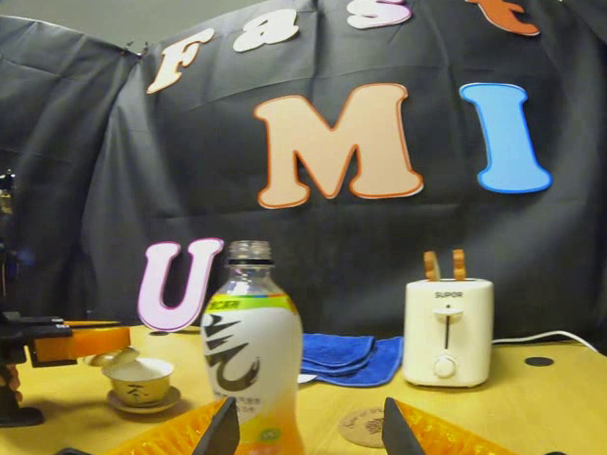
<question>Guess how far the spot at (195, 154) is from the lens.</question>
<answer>92.9 centimeters.</answer>
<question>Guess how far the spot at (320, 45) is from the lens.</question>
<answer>80.5 centimeters.</answer>
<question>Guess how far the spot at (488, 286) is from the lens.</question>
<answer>35.8 centimeters.</answer>
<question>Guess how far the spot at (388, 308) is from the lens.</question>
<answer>68.5 centimeters.</answer>
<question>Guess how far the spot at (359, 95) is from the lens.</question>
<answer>71.1 centimeters.</answer>
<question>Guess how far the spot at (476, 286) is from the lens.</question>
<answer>36.0 centimeters.</answer>
